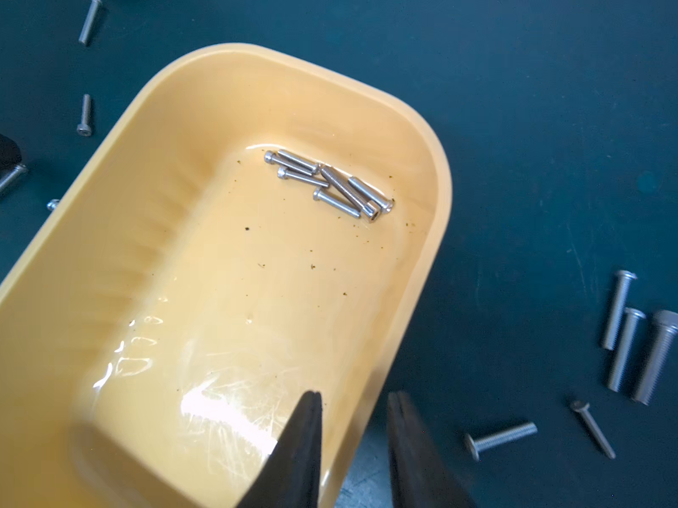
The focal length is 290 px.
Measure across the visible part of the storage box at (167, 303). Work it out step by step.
Real span ≈ 16.8 cm
Edges: (28, 246), (380, 391)
Apparent span = √((380 - 28)² + (391 - 246)²) = 381 px
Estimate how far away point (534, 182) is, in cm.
19.1
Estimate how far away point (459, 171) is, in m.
0.197
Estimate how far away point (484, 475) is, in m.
0.152
